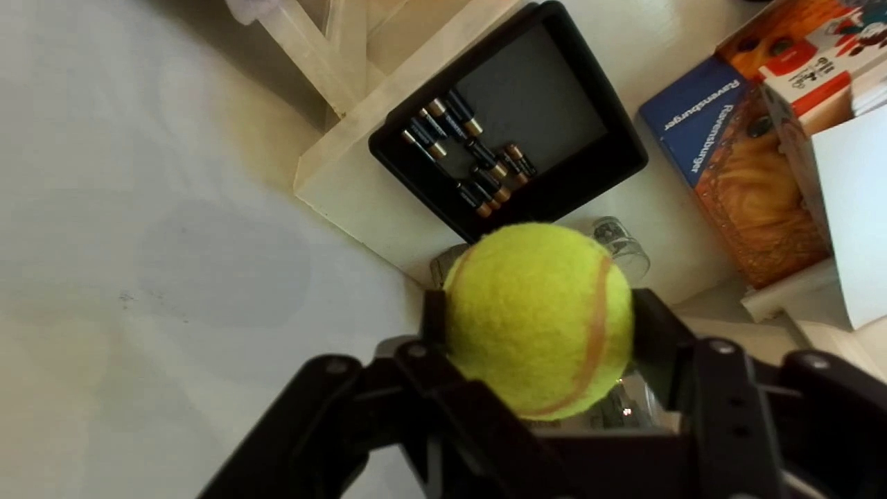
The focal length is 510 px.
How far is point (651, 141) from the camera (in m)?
0.464
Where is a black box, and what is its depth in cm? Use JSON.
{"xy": [531, 82], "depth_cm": 39.6}
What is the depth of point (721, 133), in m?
0.404
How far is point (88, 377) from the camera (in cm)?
24.8
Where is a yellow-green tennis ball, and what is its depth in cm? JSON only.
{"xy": [540, 317], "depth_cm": 14.2}
